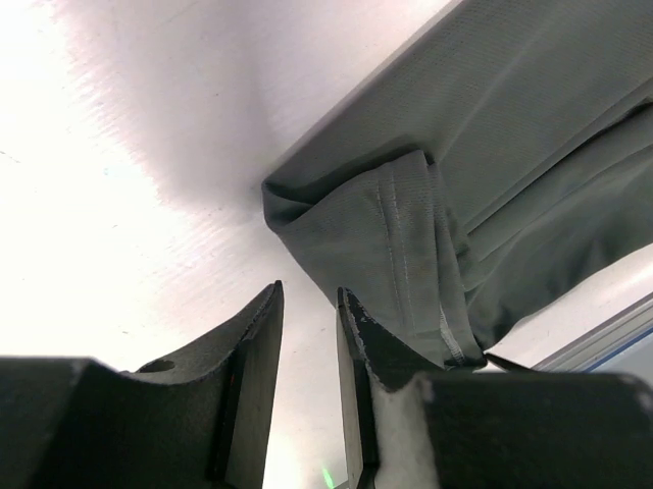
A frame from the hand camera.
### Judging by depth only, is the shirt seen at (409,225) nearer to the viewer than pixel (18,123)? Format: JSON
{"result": false}

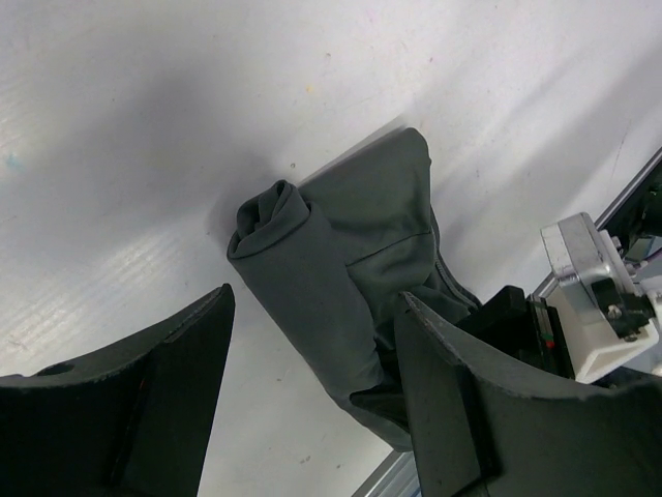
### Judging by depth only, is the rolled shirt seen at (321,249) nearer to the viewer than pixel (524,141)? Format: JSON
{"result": true}

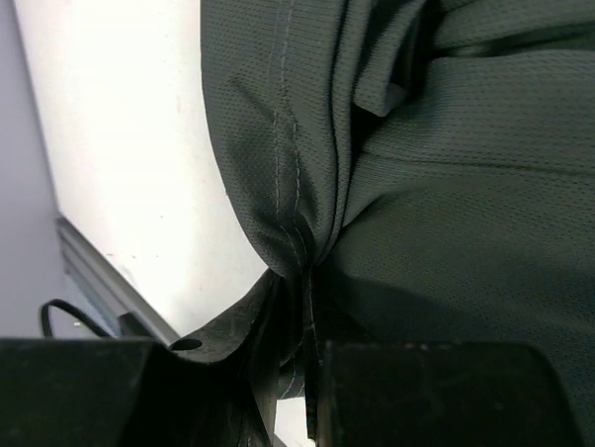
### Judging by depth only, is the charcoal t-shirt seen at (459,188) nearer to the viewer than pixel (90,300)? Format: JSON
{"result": true}

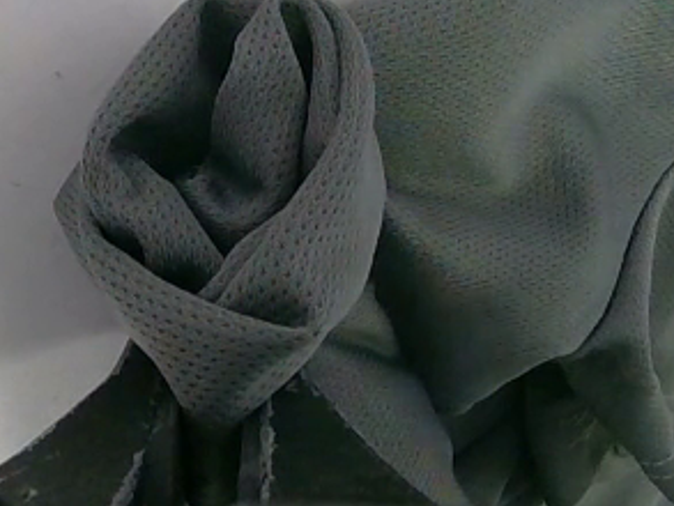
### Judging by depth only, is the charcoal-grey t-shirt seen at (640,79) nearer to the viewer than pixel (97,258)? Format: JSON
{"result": false}

